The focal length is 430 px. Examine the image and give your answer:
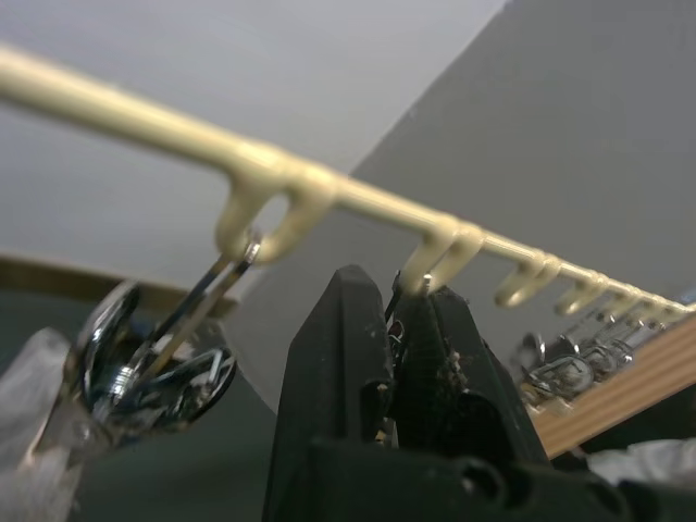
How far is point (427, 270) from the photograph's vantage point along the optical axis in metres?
0.089

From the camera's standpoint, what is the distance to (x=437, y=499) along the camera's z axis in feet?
0.152

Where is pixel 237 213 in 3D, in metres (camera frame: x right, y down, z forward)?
(-0.019, -0.009, 0.076)

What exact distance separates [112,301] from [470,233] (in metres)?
0.118

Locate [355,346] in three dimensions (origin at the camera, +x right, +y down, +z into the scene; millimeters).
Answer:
(2, 14, 69)

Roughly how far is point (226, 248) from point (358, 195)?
0.092ft

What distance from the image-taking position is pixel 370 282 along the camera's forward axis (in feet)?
0.282

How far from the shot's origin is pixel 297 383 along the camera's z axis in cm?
6.9

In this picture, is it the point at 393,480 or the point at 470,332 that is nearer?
the point at 393,480

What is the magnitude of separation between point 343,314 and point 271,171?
0.091 ft

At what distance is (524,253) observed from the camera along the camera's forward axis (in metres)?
0.108

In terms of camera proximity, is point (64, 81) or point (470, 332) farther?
point (470, 332)

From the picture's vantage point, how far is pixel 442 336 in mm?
73

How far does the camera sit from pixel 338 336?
7.3cm

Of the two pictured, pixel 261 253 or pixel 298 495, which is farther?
pixel 261 253

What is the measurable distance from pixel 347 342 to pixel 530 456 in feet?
0.103

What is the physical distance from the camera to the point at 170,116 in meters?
0.063

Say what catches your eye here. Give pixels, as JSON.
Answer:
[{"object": "clip", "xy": [397, 335]}]
